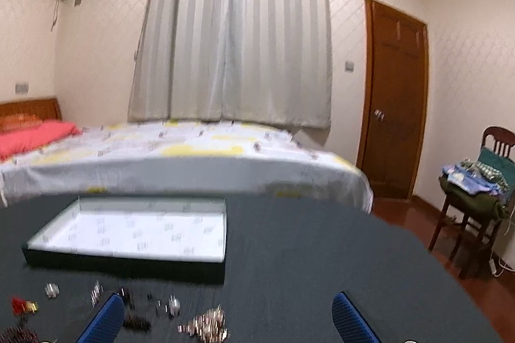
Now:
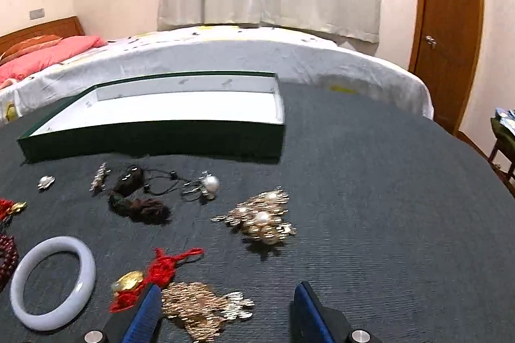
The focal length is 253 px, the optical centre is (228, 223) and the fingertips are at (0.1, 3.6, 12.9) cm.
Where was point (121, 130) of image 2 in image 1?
[109, 260]
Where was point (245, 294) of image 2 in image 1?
out of view
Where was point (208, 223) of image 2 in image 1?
[175, 331]
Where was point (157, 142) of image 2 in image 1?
[136, 269]
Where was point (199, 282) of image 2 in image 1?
out of view
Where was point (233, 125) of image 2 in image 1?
[188, 264]
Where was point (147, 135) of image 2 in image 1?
[128, 264]
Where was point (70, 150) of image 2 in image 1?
[66, 265]
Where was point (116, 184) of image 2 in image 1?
[109, 301]
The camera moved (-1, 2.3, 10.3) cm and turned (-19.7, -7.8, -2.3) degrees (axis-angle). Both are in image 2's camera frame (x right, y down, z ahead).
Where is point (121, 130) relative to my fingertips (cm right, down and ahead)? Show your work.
Same point in image 1: (109, 260)
Lens distortion: too large to triangulate
Depth ≈ 21.4 cm
Right of the camera ≈ -10.2 cm
Down from the camera ≈ -8.9 cm
Offset = (right, down, depth) - fingertips = (-10.2, -8.9, 21.4) - (0.1, 3.6, 12.9) = (-10.3, -12.5, 8.5) cm
Would closing now pinch that exact spot? no
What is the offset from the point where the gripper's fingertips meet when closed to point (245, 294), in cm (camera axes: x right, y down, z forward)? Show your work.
Same point in image 1: out of view, so can't triangulate
Depth ≈ 13.2 cm
Right of the camera = (x - centre x) · depth / focal length = (245 - 228) · 13.2 / 253 = 0.9 cm
Down from the camera = (y - centre y) · depth / focal length = (294 - 223) · 13.2 / 253 = 3.7 cm
Offset = (right, down, depth) - fingertips = (0.9, 3.7, 13.2) - (0.1, 3.6, 12.9) = (0.8, 0.1, 0.3) cm
Would closing now pinch that exact spot? yes
